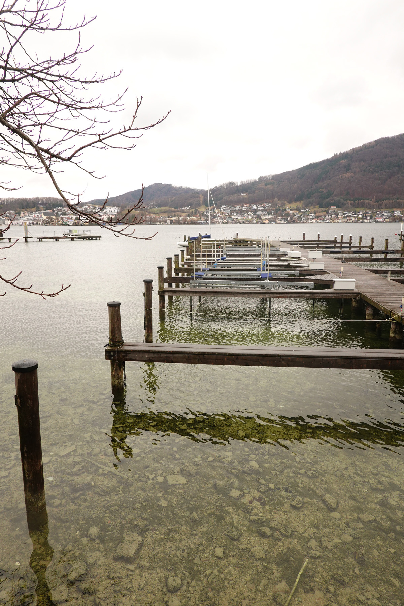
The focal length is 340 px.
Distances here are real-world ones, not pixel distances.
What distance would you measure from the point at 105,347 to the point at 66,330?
21.2ft

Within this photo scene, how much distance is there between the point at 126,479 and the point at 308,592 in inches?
106

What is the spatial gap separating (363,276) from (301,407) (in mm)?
11334

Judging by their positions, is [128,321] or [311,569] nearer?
[311,569]

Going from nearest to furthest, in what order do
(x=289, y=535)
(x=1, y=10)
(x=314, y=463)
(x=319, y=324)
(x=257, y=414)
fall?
(x=1, y=10), (x=289, y=535), (x=314, y=463), (x=257, y=414), (x=319, y=324)

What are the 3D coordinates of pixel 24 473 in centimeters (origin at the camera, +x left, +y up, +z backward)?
(210, -201, -395)

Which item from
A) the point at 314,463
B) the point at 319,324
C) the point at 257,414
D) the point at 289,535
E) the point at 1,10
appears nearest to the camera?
the point at 1,10

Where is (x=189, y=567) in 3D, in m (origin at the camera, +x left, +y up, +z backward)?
(0.13, -2.82, -3.57)

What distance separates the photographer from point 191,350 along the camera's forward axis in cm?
643

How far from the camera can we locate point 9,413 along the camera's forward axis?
6695 mm

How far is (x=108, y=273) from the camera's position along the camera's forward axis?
1155 inches

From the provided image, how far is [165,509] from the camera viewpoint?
4.34m

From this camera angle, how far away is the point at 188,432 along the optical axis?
6.04 m

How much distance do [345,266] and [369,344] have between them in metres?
9.39

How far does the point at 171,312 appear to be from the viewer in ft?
50.5

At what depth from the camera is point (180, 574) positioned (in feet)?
11.5

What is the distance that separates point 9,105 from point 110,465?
16.7 feet

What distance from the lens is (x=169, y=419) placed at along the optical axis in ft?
21.3

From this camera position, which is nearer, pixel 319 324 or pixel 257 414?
pixel 257 414

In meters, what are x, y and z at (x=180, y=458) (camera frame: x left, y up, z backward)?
(0.33, -2.47, -5.32)

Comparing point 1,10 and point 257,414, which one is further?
point 257,414

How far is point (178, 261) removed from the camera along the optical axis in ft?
65.0

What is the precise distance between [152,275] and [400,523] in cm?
2462
